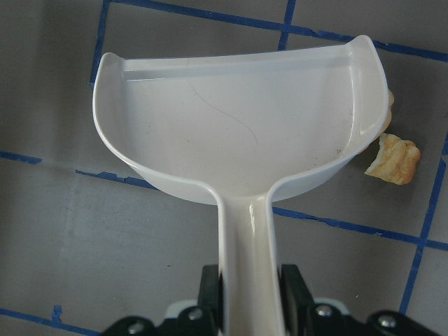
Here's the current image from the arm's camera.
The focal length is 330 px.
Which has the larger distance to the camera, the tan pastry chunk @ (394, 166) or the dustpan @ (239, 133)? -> tan pastry chunk
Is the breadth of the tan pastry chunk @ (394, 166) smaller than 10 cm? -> yes
